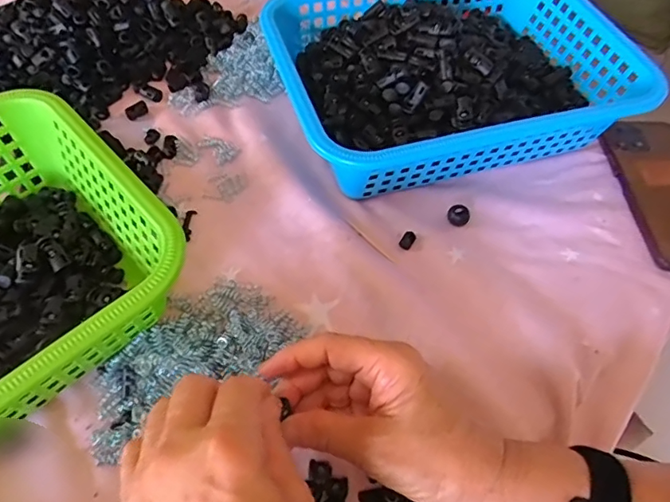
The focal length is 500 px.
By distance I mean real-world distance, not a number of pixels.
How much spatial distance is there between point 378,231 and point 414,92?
0.394 feet

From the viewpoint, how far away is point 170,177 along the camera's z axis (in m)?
0.427

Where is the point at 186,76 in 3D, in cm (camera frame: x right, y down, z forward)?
(-14.8, -17.3, 49.3)

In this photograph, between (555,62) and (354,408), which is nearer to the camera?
(354,408)

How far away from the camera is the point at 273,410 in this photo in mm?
264

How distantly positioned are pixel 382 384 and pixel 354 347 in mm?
25

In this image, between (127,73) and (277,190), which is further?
(127,73)

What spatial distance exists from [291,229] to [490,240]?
16.2 centimetres

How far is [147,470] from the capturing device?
20.8cm

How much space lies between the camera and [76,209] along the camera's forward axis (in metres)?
0.394

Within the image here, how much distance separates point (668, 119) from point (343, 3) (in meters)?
1.459

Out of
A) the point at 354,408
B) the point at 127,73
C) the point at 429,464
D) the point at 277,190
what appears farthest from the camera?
the point at 127,73

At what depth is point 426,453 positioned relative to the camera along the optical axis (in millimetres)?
254

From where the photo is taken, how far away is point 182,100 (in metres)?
0.473

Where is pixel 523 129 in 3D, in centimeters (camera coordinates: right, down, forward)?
(14.7, -9.5, 39.2)

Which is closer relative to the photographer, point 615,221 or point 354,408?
point 354,408

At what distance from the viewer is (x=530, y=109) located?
44.9cm

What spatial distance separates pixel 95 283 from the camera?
0.354 m

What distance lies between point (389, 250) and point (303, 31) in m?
0.233

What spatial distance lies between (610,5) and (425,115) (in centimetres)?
146.8

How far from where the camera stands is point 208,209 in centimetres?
41.2

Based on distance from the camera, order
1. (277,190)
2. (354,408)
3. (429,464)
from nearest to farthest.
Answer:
(429,464)
(354,408)
(277,190)

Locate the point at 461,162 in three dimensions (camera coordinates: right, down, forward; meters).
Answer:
(0.104, -0.072, 0.411)
